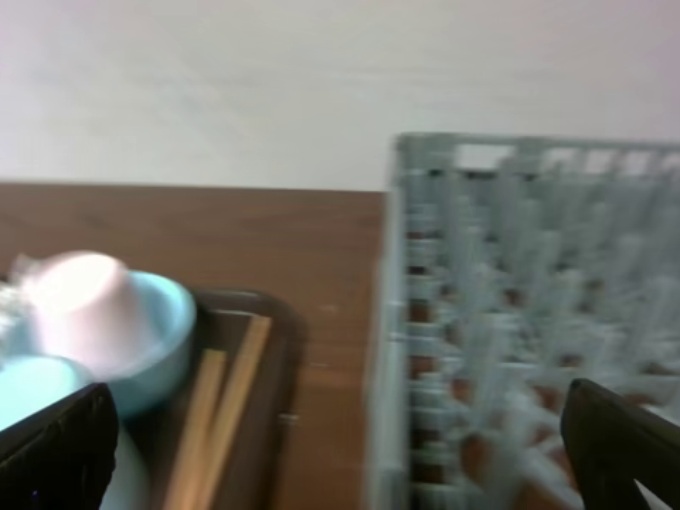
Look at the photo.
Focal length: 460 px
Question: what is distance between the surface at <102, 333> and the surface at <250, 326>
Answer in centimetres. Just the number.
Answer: 12.3

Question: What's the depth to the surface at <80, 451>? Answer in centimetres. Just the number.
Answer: 8.3

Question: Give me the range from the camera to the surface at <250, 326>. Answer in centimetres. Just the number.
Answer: 37.2

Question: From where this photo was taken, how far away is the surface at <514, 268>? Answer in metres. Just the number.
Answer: 0.410

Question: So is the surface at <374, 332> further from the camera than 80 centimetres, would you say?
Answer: No

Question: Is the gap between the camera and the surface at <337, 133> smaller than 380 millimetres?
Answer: No

